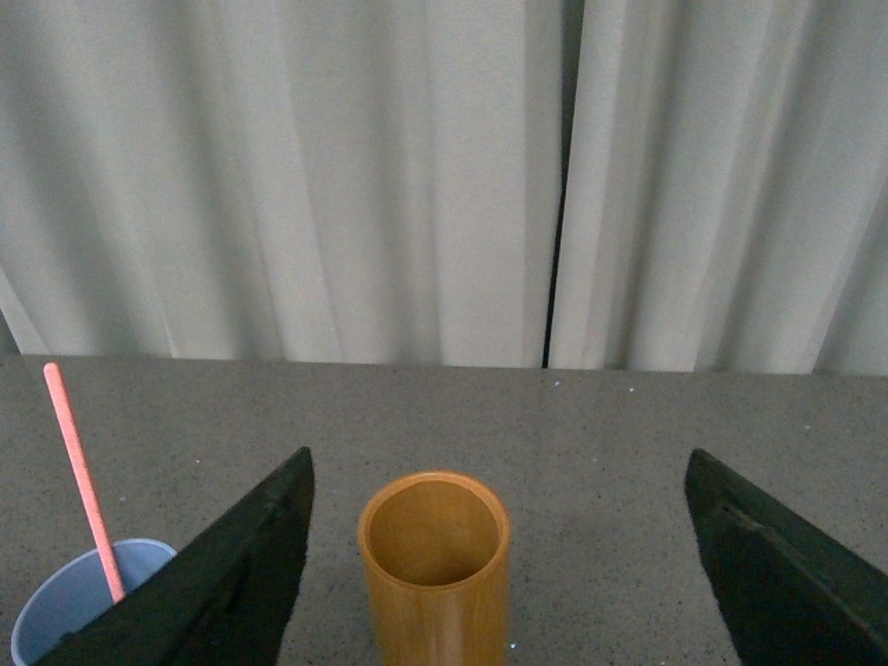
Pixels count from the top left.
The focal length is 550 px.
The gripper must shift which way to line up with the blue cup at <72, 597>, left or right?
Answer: left
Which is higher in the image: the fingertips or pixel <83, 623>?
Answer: the fingertips
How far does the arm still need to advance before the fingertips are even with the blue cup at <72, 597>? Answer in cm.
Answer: 10.7
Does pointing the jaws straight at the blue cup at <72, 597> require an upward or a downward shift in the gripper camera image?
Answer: down
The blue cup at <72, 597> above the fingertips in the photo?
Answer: no
